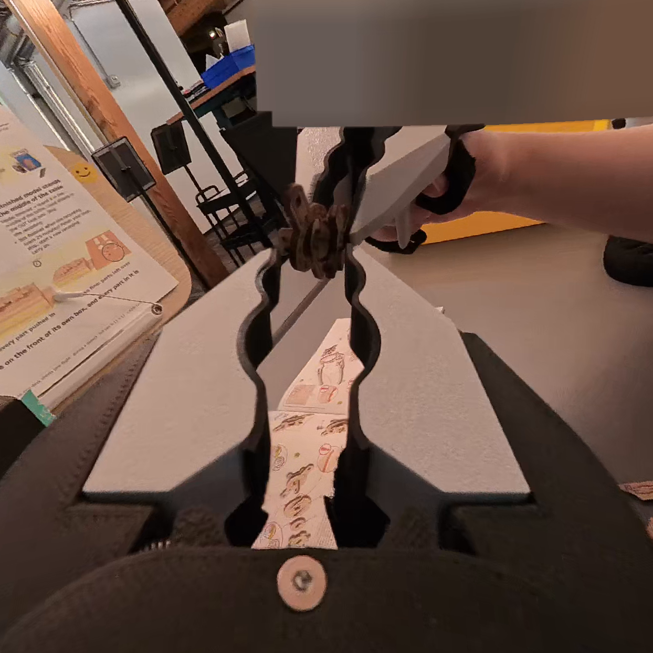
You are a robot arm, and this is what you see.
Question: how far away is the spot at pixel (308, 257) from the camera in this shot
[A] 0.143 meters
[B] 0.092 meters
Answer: [A] 0.143 meters

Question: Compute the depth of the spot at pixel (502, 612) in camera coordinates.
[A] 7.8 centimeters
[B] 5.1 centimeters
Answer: [B] 5.1 centimeters

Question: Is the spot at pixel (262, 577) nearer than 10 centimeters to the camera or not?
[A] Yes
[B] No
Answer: [A] Yes

